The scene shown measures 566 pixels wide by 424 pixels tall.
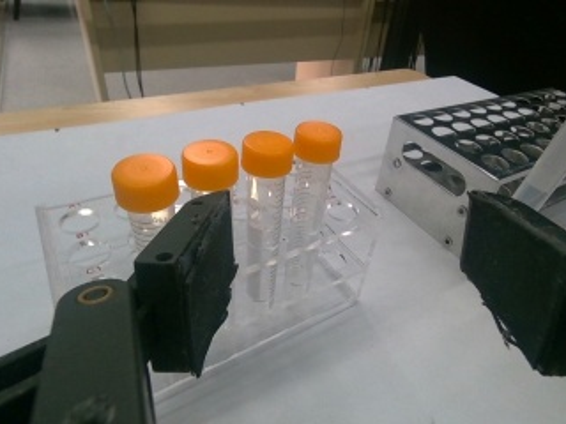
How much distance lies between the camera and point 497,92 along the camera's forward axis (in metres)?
1.23

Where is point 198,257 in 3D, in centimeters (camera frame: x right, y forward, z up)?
(-1.6, 7.7, -0.9)

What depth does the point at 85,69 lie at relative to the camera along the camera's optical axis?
240.8 centimetres

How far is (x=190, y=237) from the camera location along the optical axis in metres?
0.08

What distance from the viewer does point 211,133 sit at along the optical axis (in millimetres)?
411

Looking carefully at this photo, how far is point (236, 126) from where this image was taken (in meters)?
0.43

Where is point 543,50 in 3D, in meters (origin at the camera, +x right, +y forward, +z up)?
(0.749, 1.044, 0.465)

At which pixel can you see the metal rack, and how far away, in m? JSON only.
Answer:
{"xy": [466, 159], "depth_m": 0.258}

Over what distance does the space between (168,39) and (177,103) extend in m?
1.13

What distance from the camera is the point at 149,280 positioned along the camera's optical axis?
0.07m

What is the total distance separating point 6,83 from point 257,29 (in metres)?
1.50

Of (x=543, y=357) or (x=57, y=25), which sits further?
(x=57, y=25)

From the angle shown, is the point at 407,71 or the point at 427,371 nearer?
the point at 427,371

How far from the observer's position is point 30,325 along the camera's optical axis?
0.724 feet

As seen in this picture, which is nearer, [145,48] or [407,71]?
[407,71]

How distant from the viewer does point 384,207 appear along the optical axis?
331 mm

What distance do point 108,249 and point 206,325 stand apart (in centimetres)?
11.0

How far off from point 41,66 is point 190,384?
2.79 m
